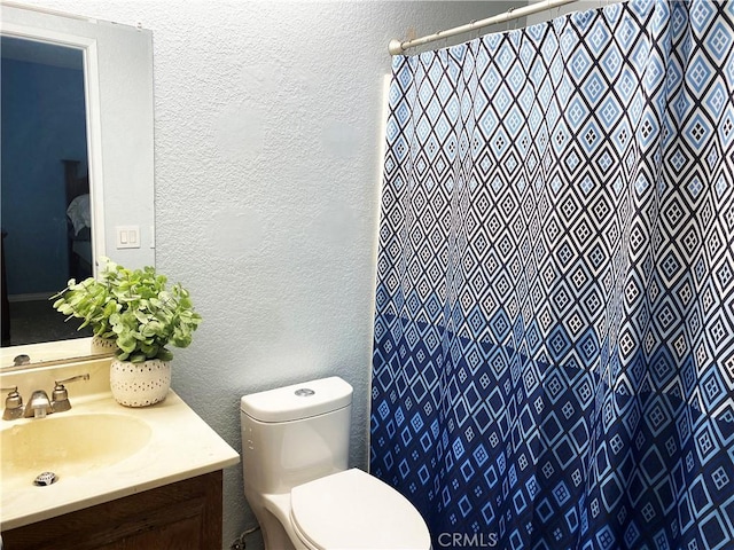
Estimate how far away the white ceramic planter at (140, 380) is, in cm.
141.8
